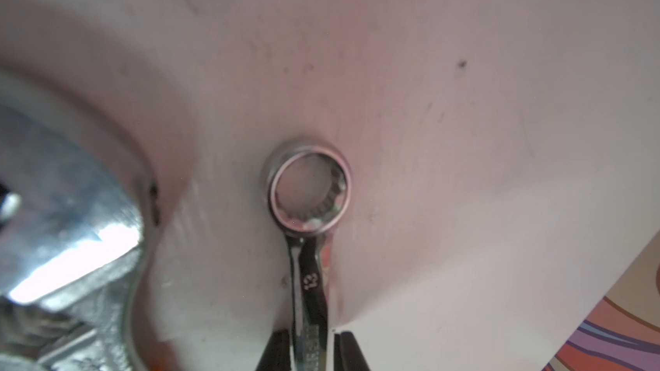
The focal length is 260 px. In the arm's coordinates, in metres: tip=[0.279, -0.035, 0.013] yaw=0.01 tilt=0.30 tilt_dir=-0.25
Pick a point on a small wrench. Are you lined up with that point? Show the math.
Small wrench: at (308, 225)
Where the gripper would land: (321, 347)
Offset right in the image ≈ -0.004 m
Offset up in the image ≈ 0.051 m
Image right, in the arm's axes = (cos(yaw), sin(yaw)) = (cos(0.01), sin(0.01)) = (1.000, 0.010)
Image up, in the arm's axes = (-sin(yaw), cos(yaw)) = (-0.010, 1.000)
Move = offset right * image right + offset up * image up = -0.004 * (1.000, 0.010) + 0.051 * (-0.010, 1.000) = (-0.005, 0.051) m
Target = tip + move = (0.279, -0.035) + (-0.005, 0.051) = (0.274, 0.016) m
Length of the move = sqrt((-0.005)^2 + 0.051^2) = 0.051 m
Lined up (within 0.02 m)? 0.051 >= 0.02, so no
